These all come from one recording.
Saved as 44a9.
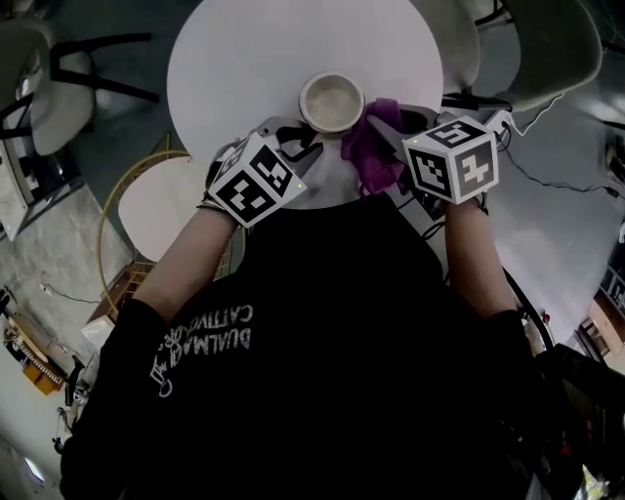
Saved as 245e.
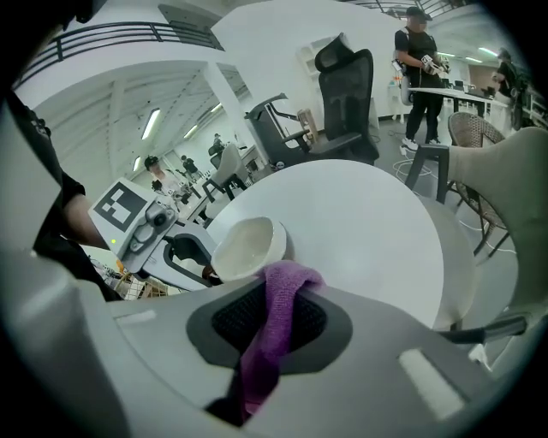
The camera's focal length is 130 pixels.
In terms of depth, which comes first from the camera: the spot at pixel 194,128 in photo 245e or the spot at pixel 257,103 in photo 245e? The spot at pixel 257,103 in photo 245e.
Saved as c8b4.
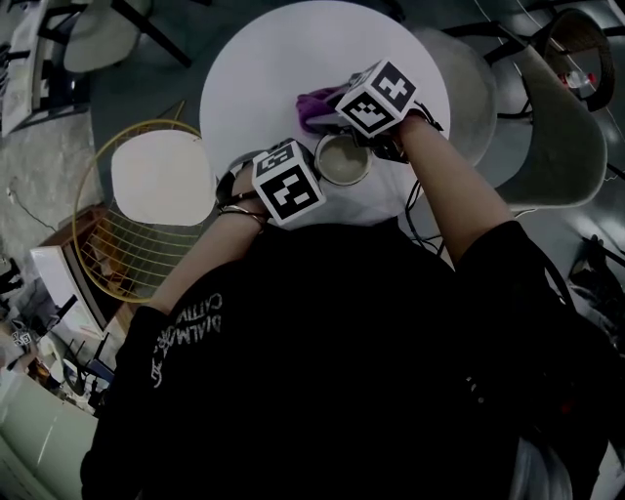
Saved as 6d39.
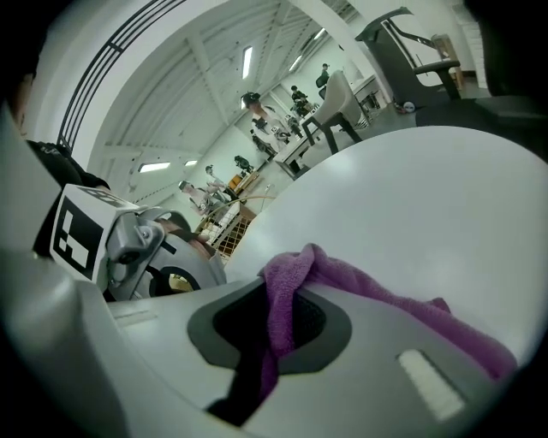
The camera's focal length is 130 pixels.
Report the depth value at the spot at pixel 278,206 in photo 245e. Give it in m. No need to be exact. 0.3 m.
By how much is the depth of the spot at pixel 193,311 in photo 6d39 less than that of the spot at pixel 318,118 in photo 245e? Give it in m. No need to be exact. 2.2 m.
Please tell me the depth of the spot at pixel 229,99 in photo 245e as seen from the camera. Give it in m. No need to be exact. 1.8 m.
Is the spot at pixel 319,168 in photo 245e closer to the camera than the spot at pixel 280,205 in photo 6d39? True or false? False.
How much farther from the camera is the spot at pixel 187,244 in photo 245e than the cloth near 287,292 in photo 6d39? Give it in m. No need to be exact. 0.1 m.
